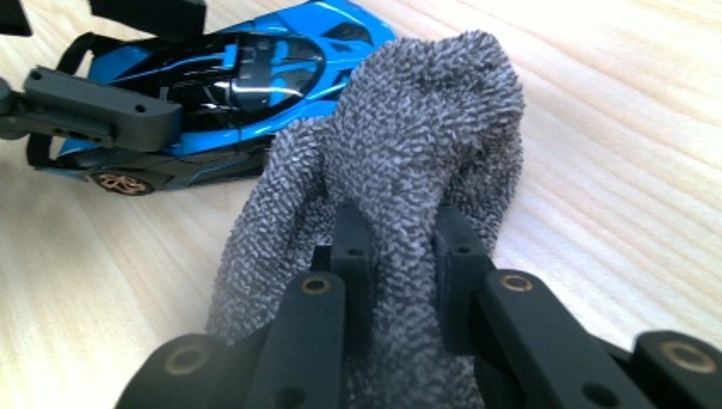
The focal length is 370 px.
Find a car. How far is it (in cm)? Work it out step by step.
Pixel: (256, 75)
Opposite edges: (202, 36), (223, 180)
Size in the image = √((223 − 202)² + (180 − 36)²) = 146 px
Actual size ≈ 5.6 cm
Distance = focal length × actual size ÷ size in the image = 370 × 5.6 ÷ 146 = 14.2 cm
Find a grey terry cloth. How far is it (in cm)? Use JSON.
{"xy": [414, 147], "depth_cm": 7.6}
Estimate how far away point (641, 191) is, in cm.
11.4
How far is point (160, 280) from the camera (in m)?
0.143
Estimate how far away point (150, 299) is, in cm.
14.1
